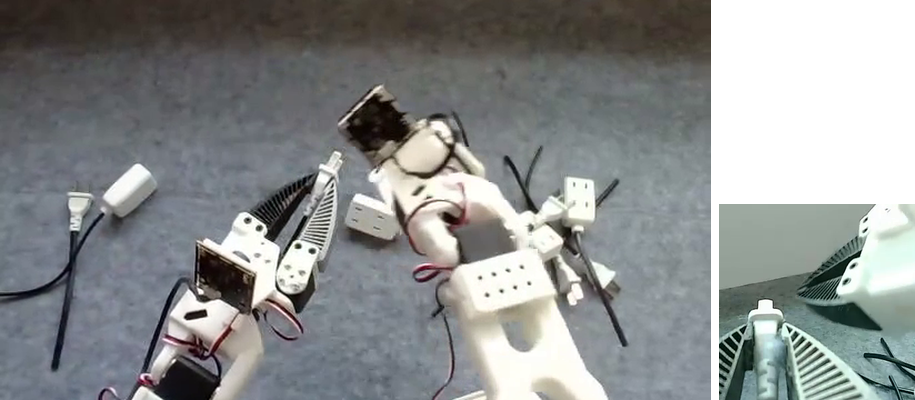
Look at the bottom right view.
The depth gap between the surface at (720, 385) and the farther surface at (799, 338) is 2.5 centimetres.
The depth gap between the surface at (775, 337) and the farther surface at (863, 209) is 44.9 centimetres.
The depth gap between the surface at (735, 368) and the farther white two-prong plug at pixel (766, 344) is 2.3 centimetres.
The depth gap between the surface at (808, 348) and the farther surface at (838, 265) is 6.5 centimetres.
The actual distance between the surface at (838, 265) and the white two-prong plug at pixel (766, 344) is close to 7.4 centimetres.
